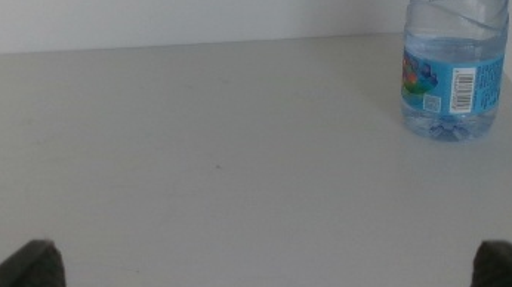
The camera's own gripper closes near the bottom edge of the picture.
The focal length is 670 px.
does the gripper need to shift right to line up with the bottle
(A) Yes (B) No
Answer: A
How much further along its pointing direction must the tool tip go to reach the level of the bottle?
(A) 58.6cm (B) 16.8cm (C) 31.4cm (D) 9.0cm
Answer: C
